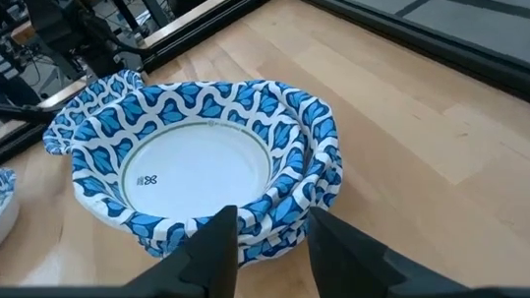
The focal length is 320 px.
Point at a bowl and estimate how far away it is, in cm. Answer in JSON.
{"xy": [110, 88], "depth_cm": 57.6}
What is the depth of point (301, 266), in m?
0.25
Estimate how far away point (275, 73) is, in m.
0.45
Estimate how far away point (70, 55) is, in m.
0.57
